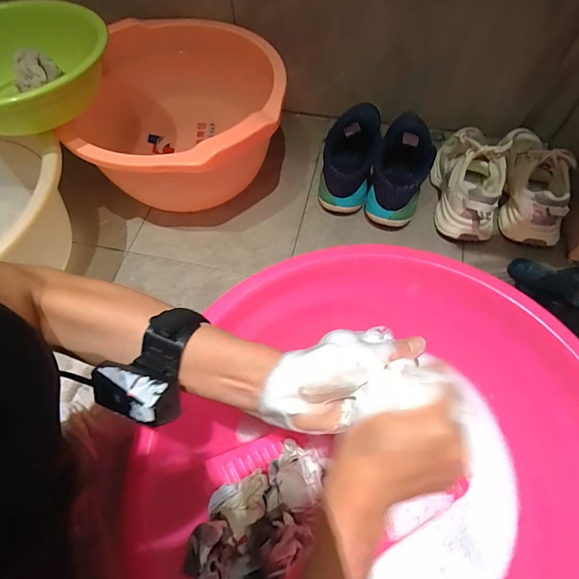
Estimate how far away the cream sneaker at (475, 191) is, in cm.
68.6
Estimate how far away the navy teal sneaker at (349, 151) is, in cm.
73.0
